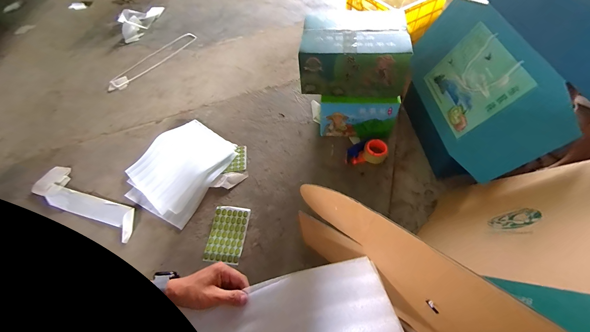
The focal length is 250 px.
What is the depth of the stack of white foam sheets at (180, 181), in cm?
101.2
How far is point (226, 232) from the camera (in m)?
0.848
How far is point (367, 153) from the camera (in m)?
0.915
